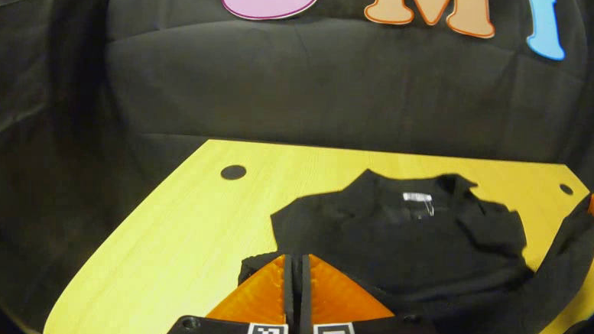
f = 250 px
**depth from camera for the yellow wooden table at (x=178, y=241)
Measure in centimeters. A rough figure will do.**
33 cm.

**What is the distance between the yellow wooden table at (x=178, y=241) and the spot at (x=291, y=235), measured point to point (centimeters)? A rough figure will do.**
18 cm.

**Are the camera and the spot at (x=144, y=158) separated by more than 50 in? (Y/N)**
N.

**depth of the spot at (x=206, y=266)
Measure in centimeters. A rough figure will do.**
28 cm.

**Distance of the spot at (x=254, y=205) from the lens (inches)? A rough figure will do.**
16 in.

